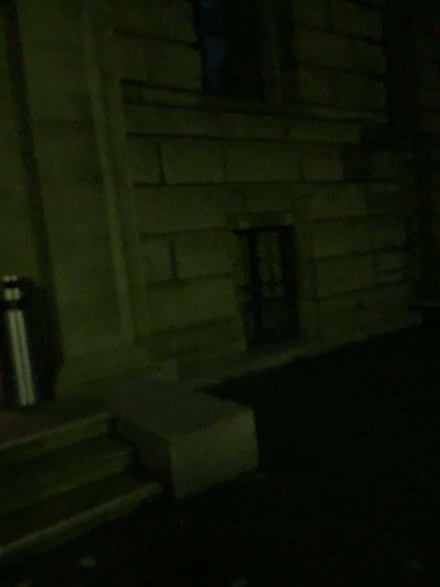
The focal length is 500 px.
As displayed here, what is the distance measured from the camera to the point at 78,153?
4340 mm

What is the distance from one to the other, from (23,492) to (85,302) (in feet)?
5.88

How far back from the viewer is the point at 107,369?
14.8 ft

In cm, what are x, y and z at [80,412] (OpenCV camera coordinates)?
(-102, 92, 365)

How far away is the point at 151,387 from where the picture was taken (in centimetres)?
403

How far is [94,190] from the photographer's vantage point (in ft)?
14.6

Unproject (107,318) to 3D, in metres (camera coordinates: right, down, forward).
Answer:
(-1.03, 0.29, 4.60)

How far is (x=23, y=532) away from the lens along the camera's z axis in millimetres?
2732

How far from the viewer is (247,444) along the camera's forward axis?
3383 mm

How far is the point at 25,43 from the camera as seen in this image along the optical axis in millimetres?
4137

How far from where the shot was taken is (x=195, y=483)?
3.12 m

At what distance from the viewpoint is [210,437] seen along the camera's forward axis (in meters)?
3.19

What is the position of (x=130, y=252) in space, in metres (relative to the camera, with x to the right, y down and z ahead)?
(-0.89, -0.35, 4.98)

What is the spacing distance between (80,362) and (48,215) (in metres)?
1.29
